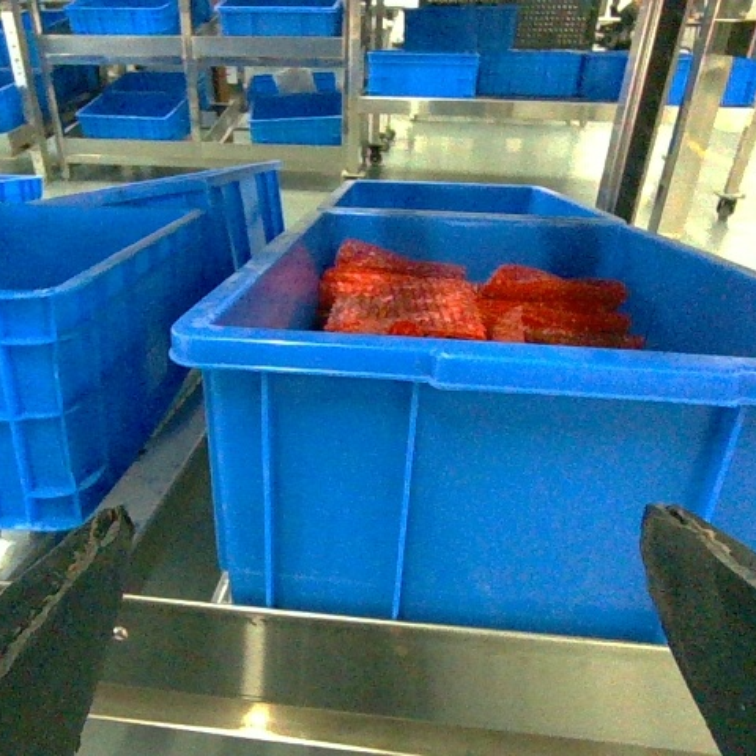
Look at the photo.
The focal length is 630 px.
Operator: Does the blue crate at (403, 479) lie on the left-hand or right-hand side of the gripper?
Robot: Right, that's it.
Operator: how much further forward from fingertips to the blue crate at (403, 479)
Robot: Still 0.162 m.
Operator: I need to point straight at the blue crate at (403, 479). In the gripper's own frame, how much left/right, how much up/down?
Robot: Go 0.026 m right and 0.116 m down.
